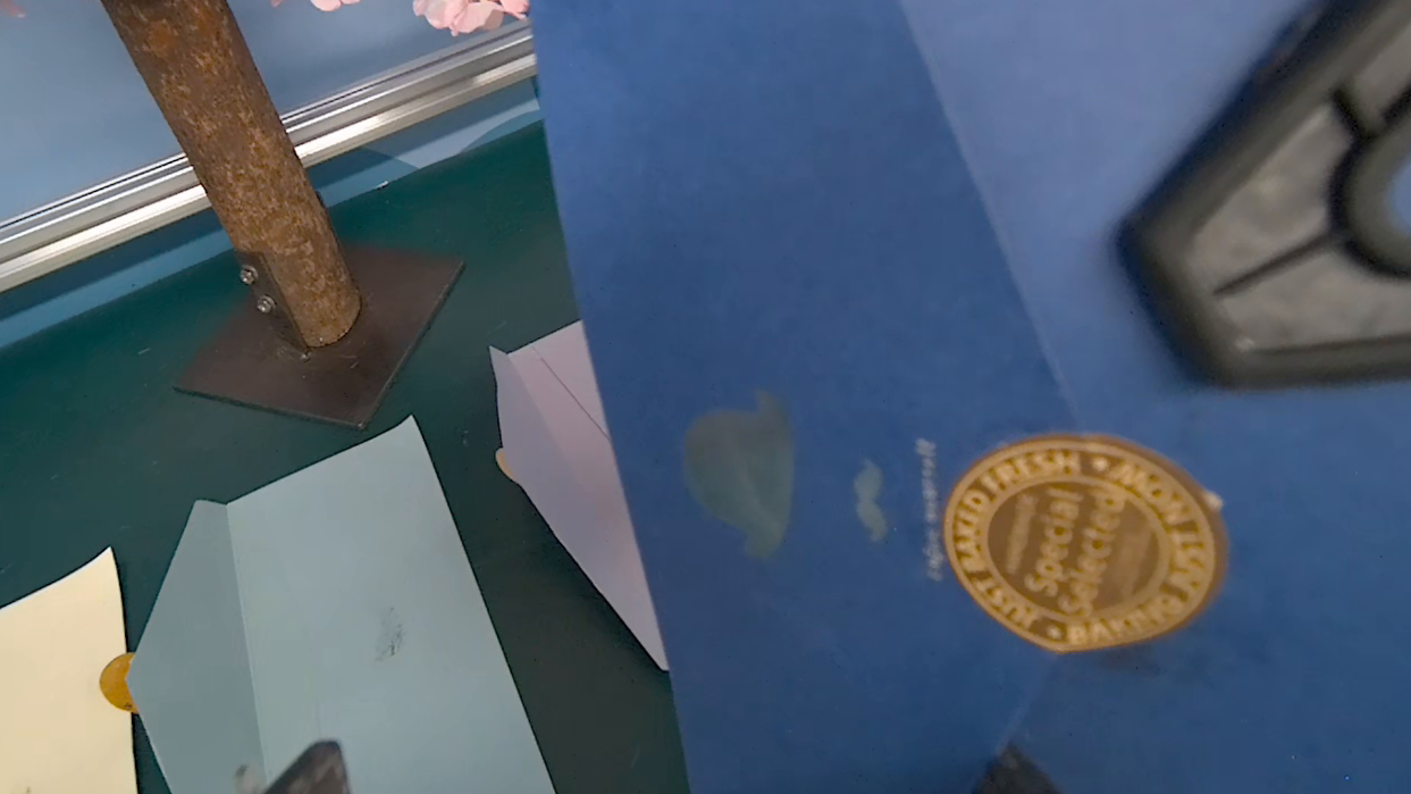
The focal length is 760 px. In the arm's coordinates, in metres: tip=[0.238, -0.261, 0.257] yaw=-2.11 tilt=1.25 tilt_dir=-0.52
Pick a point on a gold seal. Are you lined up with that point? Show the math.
Gold seal: at (1081, 542)
Where the gripper would land, going straight down: below the picture
Gap right in the picture ≈ 0.042 m
Gap up in the picture ≈ 0.004 m
Picture right, in the arm's axes = (cos(yaw), sin(yaw)) = (cos(-2.11), sin(-2.11)) = (-0.513, -0.858)
Picture up, in the arm's axes = (-sin(yaw), cos(yaw)) = (0.858, -0.513)
Move = gap right × picture right + gap up × picture up = 0.042 × (-0.513, -0.858) + 0.004 × (0.858, -0.513) = (-0.018, -0.038) m
Target = tip + move = (0.238, -0.261) + (-0.018, -0.038) = (0.220, -0.299) m
Distance to move = √((-0.018)² + (-0.038)²) = 0.042 m
Lined up (within 0.02 m)? 0.042 ≥ 0.02, so no
